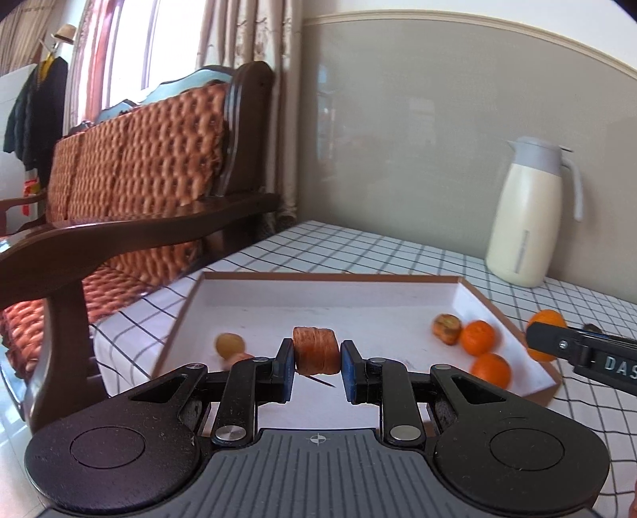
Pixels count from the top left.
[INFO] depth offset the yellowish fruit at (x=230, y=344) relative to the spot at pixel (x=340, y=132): -41 centimetres.
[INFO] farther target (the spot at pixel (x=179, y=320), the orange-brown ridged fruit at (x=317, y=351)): The spot at pixel (x=179, y=320).
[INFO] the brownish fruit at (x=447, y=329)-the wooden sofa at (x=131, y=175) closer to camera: The brownish fruit.
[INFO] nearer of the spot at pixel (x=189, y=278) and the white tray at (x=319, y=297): The white tray at (x=319, y=297).
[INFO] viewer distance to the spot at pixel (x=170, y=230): 44 centimetres.
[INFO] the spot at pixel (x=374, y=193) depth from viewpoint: 68 centimetres.
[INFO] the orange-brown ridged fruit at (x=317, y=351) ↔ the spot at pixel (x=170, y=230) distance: 40 centimetres.
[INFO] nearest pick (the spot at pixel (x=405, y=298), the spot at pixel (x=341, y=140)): The spot at pixel (x=405, y=298).
